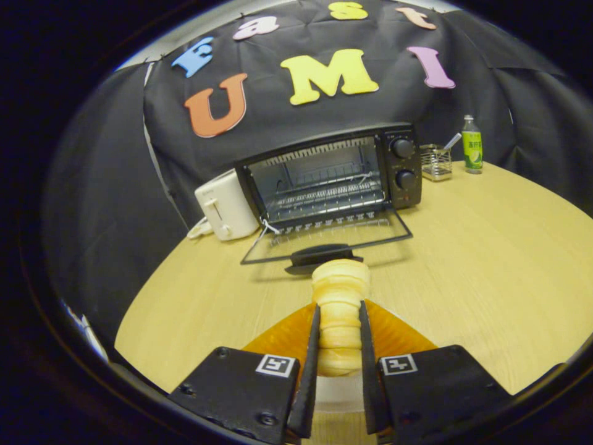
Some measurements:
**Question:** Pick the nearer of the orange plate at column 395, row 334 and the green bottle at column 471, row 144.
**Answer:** the orange plate

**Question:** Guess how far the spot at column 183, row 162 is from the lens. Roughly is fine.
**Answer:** 78 centimeters

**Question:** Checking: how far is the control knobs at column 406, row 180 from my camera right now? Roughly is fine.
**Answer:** 30 centimeters

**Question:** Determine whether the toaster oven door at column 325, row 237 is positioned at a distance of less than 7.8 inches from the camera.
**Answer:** no

